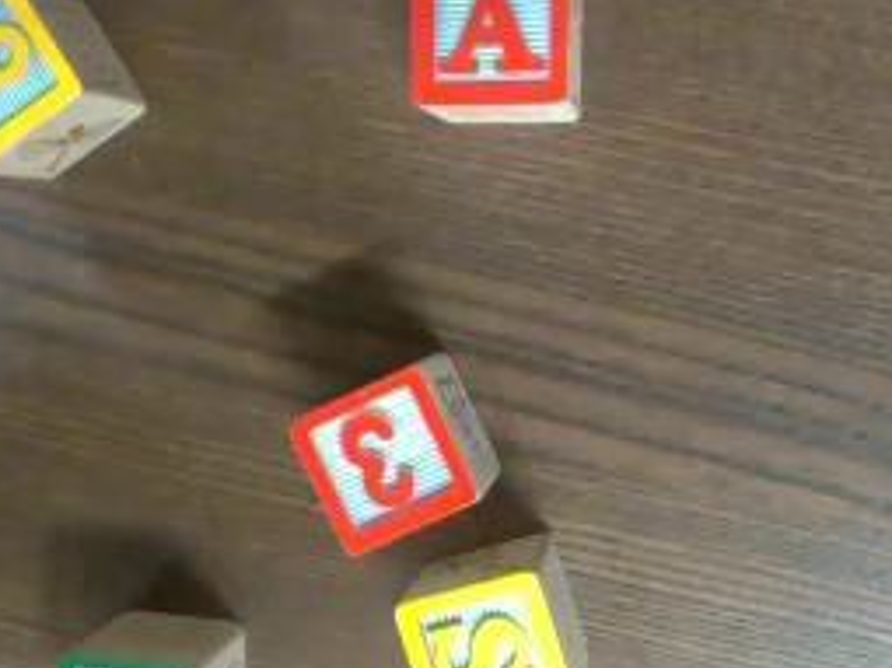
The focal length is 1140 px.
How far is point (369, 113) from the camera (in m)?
0.250
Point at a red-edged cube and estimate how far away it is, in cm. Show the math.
Location: (397, 449)
Edge pixels: (366, 390), (429, 523)
Span in the image = √((429 − 366)² + (523 − 390)²) = 147 px
Physical span ≈ 2.9 cm
Distance from the camera = focal length × physical span / span in the image = 1140 × 2.9 / 147 = 22.5 cm
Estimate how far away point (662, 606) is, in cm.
25.2
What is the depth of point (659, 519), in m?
0.250
